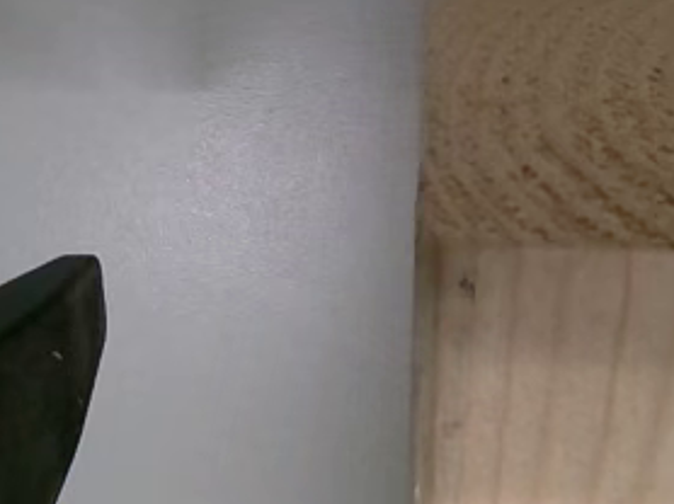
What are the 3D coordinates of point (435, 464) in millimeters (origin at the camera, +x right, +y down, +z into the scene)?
(8, 17, 77)

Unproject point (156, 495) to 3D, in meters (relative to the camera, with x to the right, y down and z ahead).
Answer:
(-0.032, 0.043, 0.177)

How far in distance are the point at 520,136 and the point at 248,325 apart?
8.2 cm

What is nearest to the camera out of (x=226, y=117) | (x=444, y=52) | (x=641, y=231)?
(x=641, y=231)

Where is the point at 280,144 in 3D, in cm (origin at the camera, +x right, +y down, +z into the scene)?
(-0.8, -1.6, 13.4)

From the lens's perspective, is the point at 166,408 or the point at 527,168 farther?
the point at 166,408

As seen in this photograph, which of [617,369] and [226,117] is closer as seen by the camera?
[617,369]

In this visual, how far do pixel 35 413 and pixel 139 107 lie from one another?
5.1cm

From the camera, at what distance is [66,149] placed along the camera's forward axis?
13.7 centimetres

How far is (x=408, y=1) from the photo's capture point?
0.395 ft

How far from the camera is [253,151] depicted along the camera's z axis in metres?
0.135

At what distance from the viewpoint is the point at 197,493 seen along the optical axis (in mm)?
176

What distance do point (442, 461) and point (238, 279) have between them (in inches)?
3.01

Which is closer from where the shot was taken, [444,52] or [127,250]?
[444,52]

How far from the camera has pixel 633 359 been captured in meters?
0.069

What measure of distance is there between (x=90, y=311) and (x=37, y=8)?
0.044m

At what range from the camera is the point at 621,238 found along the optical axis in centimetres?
6.7

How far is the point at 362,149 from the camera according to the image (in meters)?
0.133

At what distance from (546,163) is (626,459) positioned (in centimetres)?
2.4

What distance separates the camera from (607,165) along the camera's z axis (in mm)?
75

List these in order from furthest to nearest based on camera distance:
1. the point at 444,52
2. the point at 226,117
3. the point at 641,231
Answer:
1. the point at 226,117
2. the point at 444,52
3. the point at 641,231

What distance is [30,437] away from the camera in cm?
9.7
